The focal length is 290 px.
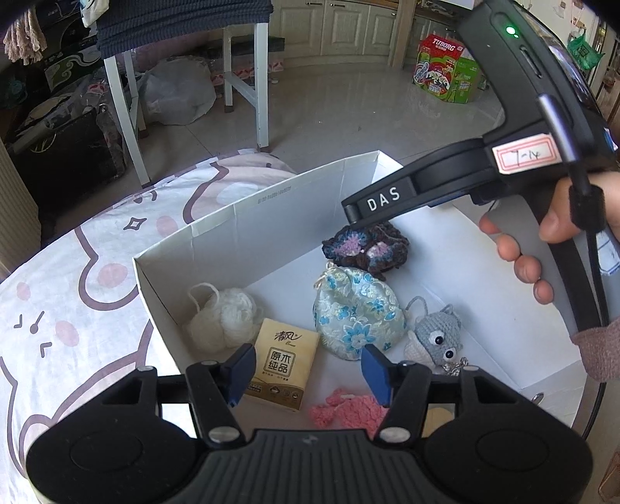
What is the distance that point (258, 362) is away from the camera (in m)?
0.239

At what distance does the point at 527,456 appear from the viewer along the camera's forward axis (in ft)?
0.137

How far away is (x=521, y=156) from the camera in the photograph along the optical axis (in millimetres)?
78

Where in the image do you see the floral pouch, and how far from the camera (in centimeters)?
[359,314], 27.1 centimeters

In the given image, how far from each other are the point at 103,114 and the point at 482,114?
69.62 inches

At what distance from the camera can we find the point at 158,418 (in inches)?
2.39

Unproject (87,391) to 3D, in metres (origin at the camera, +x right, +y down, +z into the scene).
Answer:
(-0.238, 0.117, 0.226)

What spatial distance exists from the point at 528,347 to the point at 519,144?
0.245 meters

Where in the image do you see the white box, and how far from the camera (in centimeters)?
[248, 217], 23.6 centimeters

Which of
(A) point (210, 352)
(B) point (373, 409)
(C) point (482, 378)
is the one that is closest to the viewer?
(C) point (482, 378)

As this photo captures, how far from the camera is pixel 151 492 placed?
0.124 feet

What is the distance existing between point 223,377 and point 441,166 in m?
0.120

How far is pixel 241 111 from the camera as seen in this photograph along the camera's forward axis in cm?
91.4

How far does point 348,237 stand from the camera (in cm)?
29.7

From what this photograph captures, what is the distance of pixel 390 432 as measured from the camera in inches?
2.39

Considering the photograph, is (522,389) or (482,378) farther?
(522,389)

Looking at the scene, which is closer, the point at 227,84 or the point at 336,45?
the point at 227,84

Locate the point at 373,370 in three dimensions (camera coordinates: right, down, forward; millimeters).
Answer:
(27, 38, 117)

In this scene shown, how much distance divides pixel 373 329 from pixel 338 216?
13.9cm
